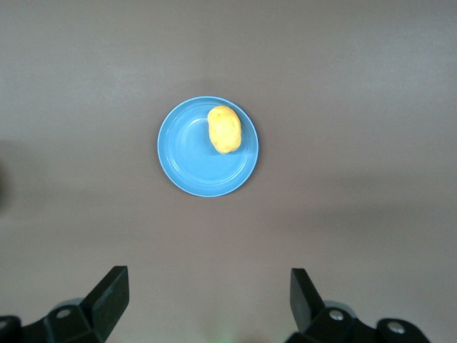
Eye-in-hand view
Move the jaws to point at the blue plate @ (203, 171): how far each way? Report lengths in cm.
left by 4.0 and up by 1.4
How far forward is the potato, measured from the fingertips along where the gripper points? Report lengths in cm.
35.7
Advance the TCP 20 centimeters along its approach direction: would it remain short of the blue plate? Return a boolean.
True
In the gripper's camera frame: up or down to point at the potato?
up
